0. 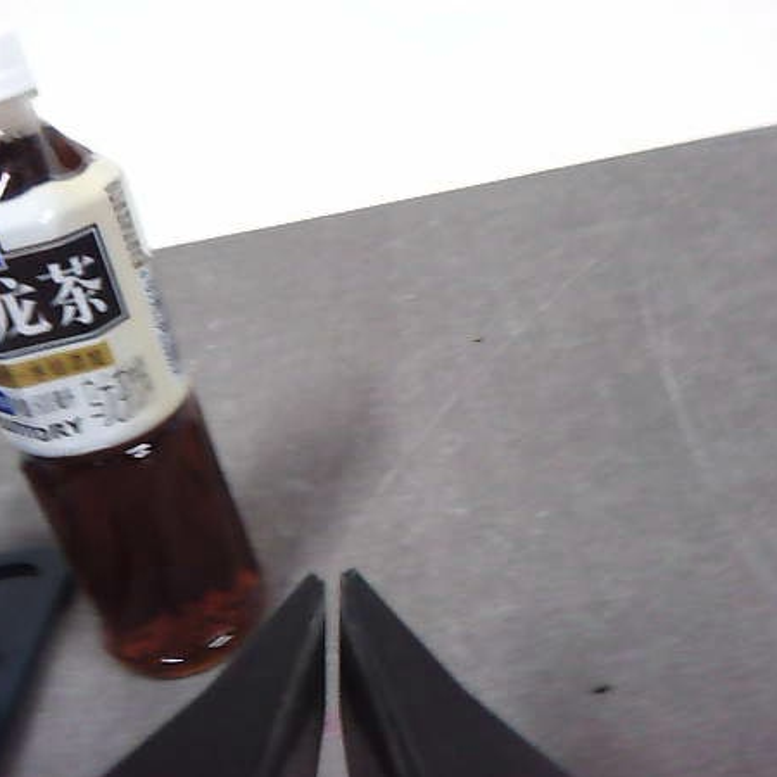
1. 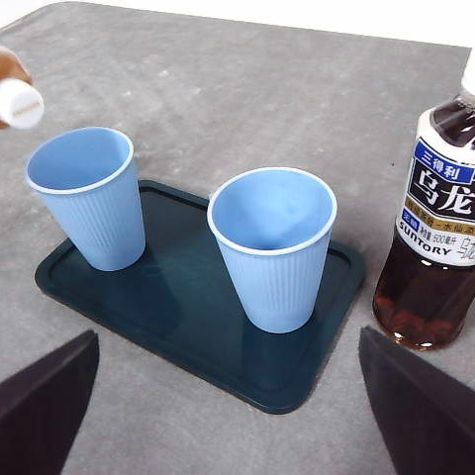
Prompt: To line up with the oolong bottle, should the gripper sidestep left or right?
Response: right

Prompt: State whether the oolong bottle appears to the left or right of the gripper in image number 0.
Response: left

